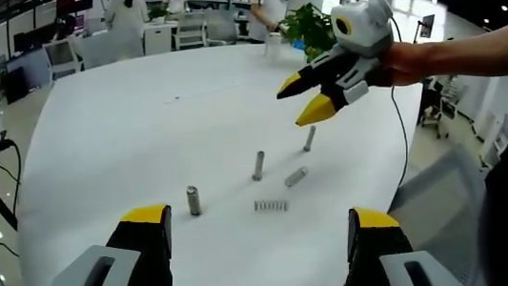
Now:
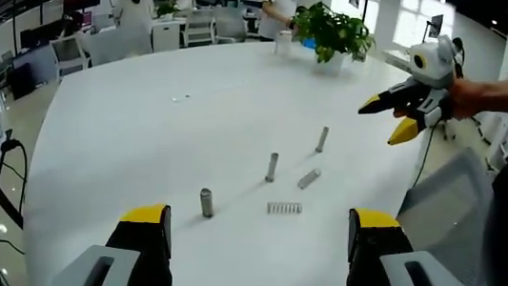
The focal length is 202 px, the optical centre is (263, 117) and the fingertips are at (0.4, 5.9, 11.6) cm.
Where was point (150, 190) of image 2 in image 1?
[140, 189]
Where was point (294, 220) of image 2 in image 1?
[282, 218]
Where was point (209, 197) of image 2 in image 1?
[195, 195]
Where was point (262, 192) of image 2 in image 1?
[250, 190]
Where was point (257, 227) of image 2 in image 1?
[246, 225]
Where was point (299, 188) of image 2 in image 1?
[287, 186]
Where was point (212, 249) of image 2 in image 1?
[201, 246]
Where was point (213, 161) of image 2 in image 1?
[200, 160]
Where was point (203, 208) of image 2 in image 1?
[190, 206]
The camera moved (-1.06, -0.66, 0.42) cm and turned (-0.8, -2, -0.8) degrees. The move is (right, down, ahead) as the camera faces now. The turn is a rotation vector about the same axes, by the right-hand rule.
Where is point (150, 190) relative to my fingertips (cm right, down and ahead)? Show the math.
Match in image 1: (140, 189)
Lens distortion: too large to triangulate
Estimated depth ≈ 27.3 cm
Right of the camera ≈ -18.3 cm
Down from the camera ≈ 11.6 cm
From the fingertips = (right, down, depth) - fingertips = (-18.3, 11.6, 27.3) - (0.4, 5.9, 11.6) = (-18.7, 5.7, 15.7) cm
Would closing now pinch that exact spot? no
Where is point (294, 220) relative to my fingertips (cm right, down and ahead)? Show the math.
Match in image 1: (282, 218)
Lens distortion: too large to triangulate
Estimated depth ≈ 26.8 cm
Right of the camera ≈ 4.5 cm
Down from the camera ≈ 15.1 cm
From the fingertips = (right, down, depth) - fingertips = (4.5, 15.1, 26.8) - (0.4, 5.9, 11.6) = (4.1, 9.2, 15.2) cm
Would closing now pinch that exact spot? no
